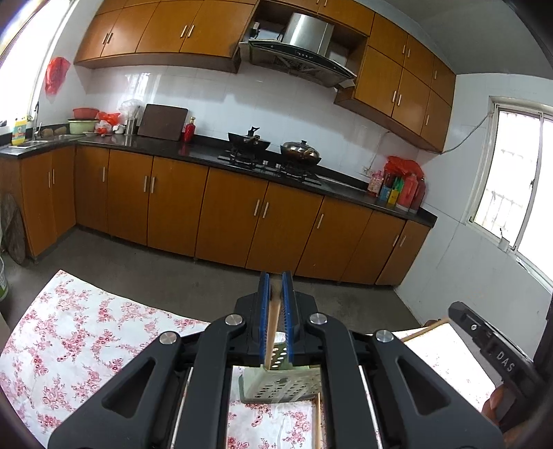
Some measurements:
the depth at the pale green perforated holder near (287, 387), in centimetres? 22.1 cm from the camera.
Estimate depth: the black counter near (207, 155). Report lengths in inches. Somewhere near 51.9 in.
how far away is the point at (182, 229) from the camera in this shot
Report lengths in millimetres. Roughly 1355 mm.
